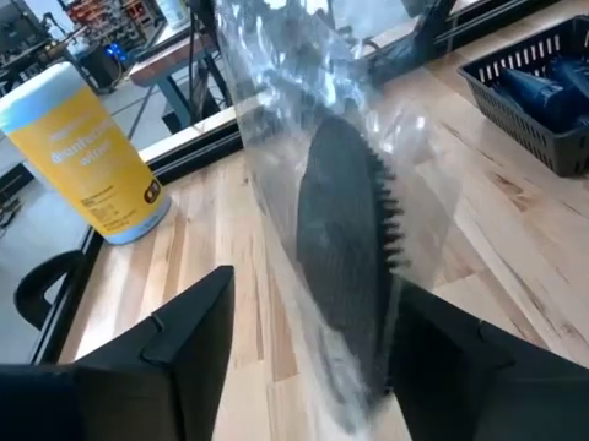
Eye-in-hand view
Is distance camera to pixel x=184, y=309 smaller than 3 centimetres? No
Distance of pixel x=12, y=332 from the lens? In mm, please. 2148 millimetres
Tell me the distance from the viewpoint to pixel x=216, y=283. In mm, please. 92 millimetres
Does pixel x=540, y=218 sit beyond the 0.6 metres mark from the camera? No
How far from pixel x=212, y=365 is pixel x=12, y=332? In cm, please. 268.1 centimetres
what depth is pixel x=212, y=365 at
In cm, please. 8.0 centimetres
